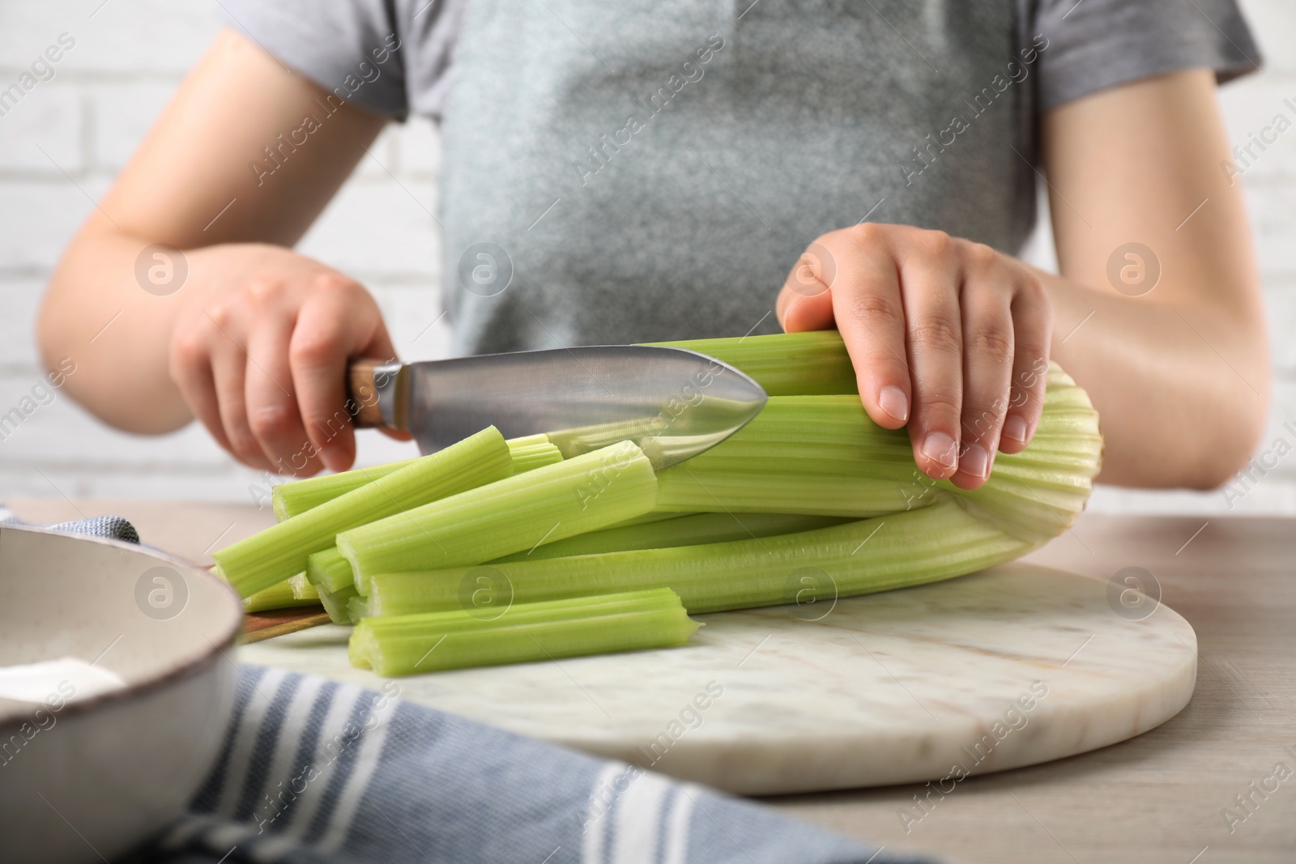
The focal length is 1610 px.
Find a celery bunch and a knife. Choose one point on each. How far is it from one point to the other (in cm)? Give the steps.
Celery bunch: at (656, 527), depth ≈ 54.1 cm
Knife: at (561, 399), depth ≈ 54.4 cm
Gap in the image plane ≈ 5.4 cm
Depth gap = 54.4 - 54.1 = 0.3 cm
Straight-line distance = √(gap in the image plane² + depth gap²) = √(5.4² + 0.3²) = 5.4 cm
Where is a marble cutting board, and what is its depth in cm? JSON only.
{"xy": [836, 687], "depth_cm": 45.6}
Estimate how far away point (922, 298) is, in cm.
53.1
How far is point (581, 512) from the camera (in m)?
0.512
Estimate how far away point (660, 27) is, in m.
0.777
